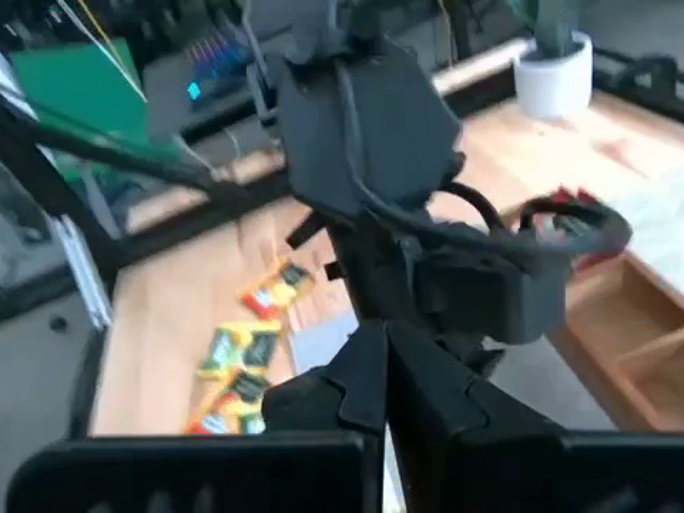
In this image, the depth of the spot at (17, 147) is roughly 553 mm.
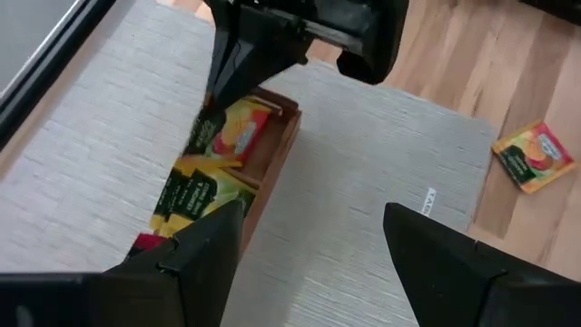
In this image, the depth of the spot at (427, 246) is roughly 79 mm.
